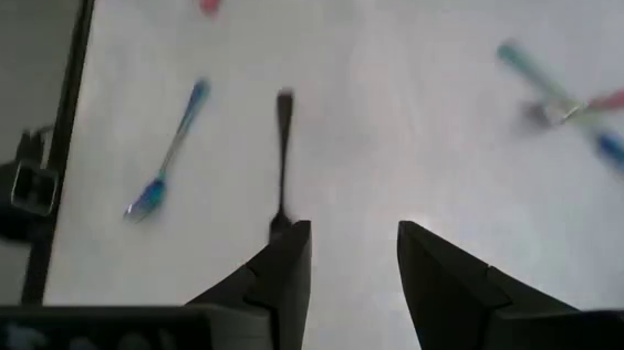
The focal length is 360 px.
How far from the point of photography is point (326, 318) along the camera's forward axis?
0.32 metres

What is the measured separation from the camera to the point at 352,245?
0.34 metres

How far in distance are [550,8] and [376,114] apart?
277 millimetres

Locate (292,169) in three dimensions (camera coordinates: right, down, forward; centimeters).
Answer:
(-2.0, -0.6, 37.9)

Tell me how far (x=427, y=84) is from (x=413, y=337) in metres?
0.27

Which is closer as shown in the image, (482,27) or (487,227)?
(487,227)

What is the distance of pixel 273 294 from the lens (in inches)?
2.45

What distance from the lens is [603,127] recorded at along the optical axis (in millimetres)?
365

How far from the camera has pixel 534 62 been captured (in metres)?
0.41

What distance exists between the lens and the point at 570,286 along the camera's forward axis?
306 mm

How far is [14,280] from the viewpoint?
35.9 centimetres

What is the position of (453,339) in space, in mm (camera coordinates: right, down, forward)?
(28, 33, 69)

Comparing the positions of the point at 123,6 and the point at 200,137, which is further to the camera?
the point at 123,6

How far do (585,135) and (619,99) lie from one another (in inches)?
2.40

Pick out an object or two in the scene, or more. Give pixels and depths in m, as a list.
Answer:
- black fork (282, 163): 0.382 m

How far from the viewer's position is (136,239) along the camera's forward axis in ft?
1.20

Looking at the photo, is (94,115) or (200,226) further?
(94,115)

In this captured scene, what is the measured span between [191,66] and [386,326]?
37.6cm
